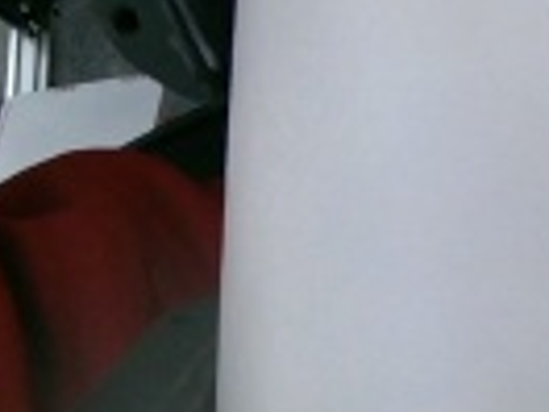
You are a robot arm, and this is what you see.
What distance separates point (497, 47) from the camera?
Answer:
2.4 inches
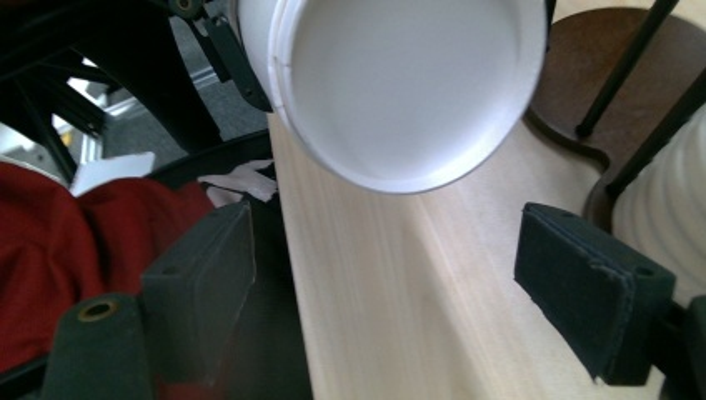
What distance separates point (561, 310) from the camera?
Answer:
3.2 inches
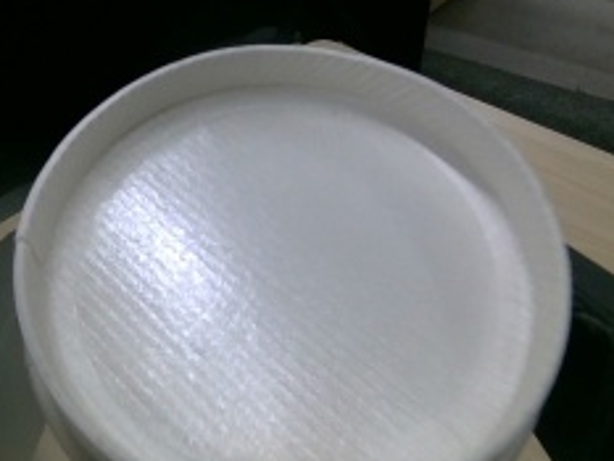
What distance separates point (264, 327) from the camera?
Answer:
2.9 inches
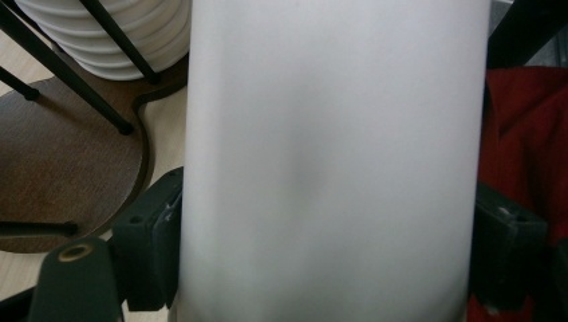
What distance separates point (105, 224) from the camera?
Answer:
6.5 inches
